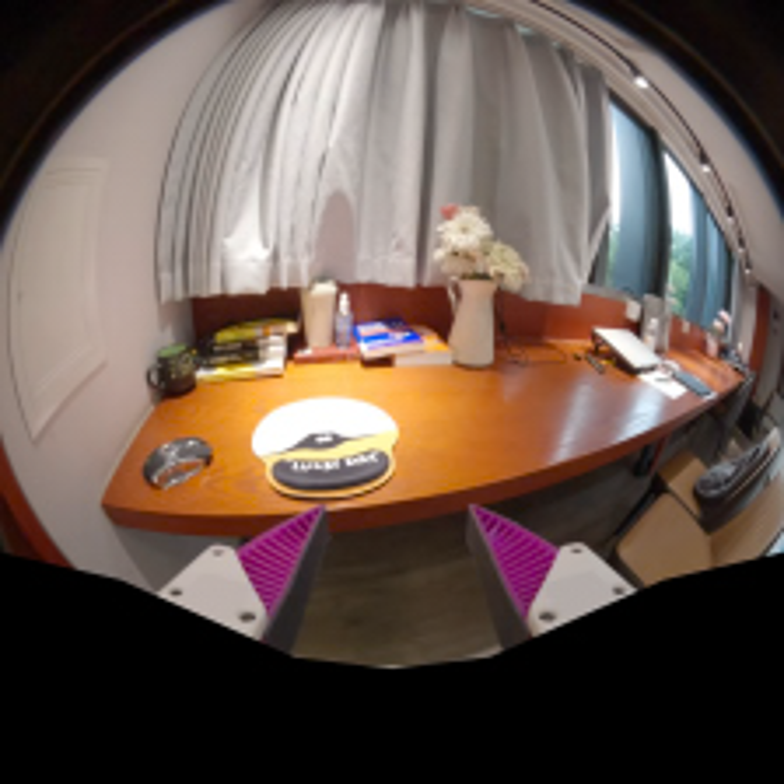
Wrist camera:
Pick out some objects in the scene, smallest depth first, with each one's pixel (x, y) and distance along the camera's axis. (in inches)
mouse pad: [327, 446]; 17.7 in
dark green mug: [173, 372]; 20.4 in
white flower: [467, 232]; 23.3 in
white flower: [505, 267]; 24.0 in
white flower: [456, 264]; 25.2 in
yellow book: [274, 365]; 25.6 in
yellow book: [260, 327]; 27.0 in
clear spray bottle: [344, 320]; 28.5 in
white flower vase: [470, 341]; 29.0 in
yellow book: [435, 351]; 29.2 in
blue book: [390, 337]; 29.9 in
silver laptop: [624, 344]; 35.5 in

